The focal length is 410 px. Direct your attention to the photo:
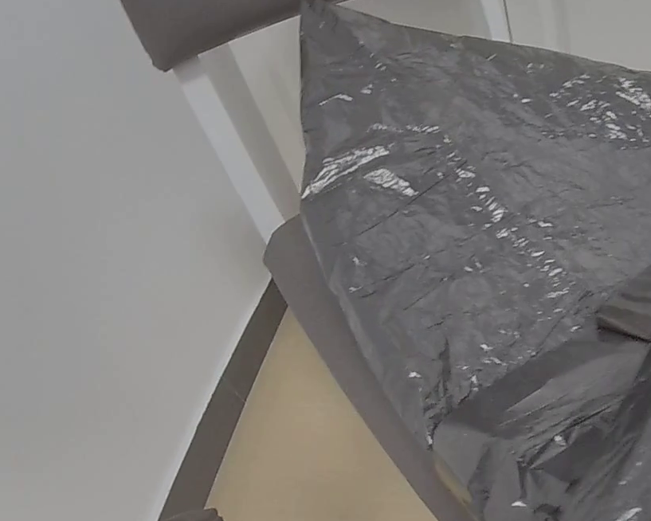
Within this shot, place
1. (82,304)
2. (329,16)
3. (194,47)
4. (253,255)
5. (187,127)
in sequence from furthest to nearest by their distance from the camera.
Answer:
(253,255), (187,127), (82,304), (194,47), (329,16)

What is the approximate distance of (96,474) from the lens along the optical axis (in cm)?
54.0

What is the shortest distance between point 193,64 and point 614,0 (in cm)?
49.5

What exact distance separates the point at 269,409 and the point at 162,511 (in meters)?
0.29

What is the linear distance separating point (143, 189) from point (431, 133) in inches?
24.86

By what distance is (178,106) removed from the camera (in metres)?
0.81

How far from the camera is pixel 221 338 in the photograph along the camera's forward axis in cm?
83.7

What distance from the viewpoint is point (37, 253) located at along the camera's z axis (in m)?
0.54

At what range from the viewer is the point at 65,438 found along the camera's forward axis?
51.6 centimetres

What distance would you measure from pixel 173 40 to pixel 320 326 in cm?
25.8

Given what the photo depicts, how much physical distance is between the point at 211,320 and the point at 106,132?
1.297 feet

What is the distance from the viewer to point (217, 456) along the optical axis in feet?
2.46

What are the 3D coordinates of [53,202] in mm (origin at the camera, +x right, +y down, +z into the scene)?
(-399, -91, 567)

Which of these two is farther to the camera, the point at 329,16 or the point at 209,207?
the point at 209,207

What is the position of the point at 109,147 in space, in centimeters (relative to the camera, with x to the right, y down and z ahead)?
(-36.2, -19.1, 66.6)

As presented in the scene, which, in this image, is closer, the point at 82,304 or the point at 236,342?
the point at 82,304

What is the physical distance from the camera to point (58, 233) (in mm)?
571

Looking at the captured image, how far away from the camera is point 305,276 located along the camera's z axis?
308 mm

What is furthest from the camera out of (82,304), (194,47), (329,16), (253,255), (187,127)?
(253,255)

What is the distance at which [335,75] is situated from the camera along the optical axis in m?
0.26

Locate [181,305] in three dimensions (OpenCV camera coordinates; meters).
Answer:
(-0.270, 0.079, 0.765)

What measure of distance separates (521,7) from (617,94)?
1.060 ft

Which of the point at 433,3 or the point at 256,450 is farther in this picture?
the point at 256,450
